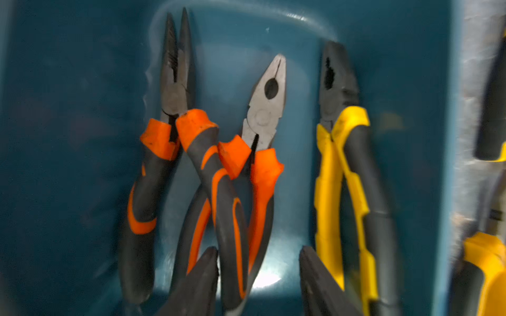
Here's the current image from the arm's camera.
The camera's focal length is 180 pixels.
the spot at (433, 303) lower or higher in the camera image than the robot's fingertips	lower
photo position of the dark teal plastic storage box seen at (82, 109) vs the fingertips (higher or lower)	higher
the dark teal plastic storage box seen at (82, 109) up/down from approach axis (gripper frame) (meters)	up by 0.071
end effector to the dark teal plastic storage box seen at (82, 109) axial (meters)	0.010
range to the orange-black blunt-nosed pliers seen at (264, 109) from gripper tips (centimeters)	8.0
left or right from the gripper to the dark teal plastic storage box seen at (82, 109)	left
